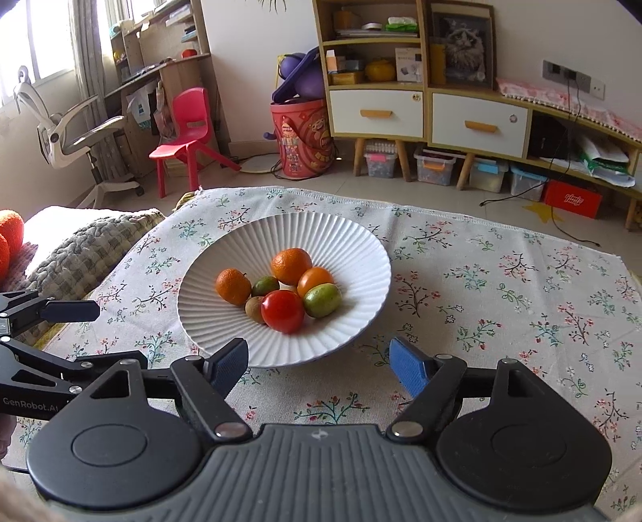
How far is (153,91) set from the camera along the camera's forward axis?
127.7 centimetres

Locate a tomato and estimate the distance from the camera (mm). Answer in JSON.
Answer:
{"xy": [283, 311], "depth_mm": 244}

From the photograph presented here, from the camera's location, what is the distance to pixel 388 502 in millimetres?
37

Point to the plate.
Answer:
(222,339)

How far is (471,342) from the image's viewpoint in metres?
0.244

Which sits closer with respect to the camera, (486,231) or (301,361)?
(301,361)

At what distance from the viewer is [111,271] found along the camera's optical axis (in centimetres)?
42.2

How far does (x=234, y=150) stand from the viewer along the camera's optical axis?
1637 mm

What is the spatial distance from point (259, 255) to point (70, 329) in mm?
295

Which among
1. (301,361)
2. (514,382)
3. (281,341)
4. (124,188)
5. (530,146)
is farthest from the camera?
(124,188)

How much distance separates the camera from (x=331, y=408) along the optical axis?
0.709ft

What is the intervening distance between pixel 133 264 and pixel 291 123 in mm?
990

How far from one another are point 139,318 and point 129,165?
77.13 inches

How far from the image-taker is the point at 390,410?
208 mm

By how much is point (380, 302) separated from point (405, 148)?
1052mm

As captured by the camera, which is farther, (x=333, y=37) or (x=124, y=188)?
(x=124, y=188)

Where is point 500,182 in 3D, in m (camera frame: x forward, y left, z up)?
(1.001, -0.731, 0.366)

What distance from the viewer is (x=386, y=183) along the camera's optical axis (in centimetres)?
117.4

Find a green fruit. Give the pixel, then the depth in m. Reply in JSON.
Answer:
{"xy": [322, 300], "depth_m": 0.253}

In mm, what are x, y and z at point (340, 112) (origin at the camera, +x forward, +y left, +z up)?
(1038, -83, 623)
